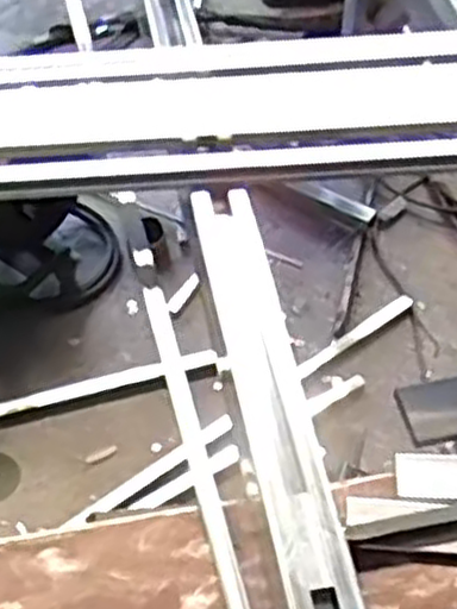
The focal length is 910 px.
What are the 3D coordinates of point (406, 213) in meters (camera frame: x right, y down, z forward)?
(0.372, -0.190, 1.923)

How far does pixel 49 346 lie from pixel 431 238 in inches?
32.17

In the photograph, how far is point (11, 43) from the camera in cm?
240.5

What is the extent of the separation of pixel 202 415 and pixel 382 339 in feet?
2.98

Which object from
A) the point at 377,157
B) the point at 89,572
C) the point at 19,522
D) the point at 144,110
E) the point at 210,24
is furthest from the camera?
the point at 210,24

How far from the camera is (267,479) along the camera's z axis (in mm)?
759

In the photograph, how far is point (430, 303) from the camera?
5.880 feet

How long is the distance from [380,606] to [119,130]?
74.9 cm

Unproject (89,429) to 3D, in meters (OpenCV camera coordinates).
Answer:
(-0.255, 0.231, 1.652)

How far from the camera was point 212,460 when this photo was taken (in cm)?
88.0

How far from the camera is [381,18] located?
1.78 meters

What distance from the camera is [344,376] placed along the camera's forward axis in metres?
1.72

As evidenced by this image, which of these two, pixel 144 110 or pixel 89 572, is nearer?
pixel 89 572

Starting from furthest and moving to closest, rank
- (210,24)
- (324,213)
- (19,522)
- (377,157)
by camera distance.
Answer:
(210,24) → (324,213) → (19,522) → (377,157)

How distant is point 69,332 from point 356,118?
2.718ft

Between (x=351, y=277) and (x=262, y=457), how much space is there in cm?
108.5

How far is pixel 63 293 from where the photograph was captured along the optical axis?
5.855ft

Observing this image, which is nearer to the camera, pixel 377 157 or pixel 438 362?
pixel 377 157

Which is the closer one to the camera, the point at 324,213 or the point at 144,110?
the point at 144,110

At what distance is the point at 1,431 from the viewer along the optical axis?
1640 mm

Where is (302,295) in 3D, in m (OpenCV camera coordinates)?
(0.147, -0.017, 1.803)

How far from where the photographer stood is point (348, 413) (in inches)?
65.74

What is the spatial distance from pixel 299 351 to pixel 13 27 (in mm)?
1230
